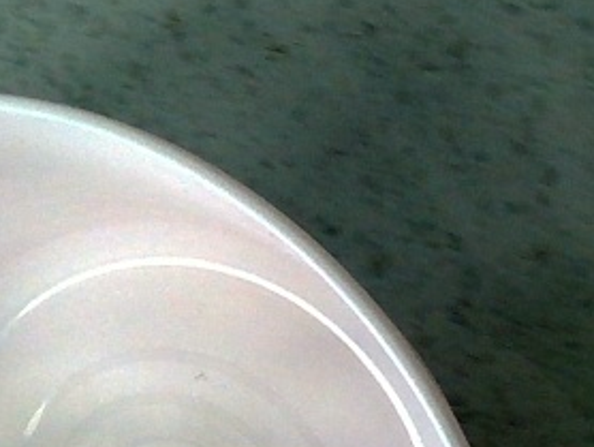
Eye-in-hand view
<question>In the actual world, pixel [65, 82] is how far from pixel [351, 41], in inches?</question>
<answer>about 2.4 in</answer>
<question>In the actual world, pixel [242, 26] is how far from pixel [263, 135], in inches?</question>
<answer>about 0.9 in</answer>
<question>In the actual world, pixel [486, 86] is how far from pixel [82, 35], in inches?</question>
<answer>about 3.3 in</answer>
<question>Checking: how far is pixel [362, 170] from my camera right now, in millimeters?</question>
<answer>about 152 mm</answer>
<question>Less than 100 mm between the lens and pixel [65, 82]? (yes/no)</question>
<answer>no</answer>
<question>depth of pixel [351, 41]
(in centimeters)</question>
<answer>about 16.1 cm</answer>
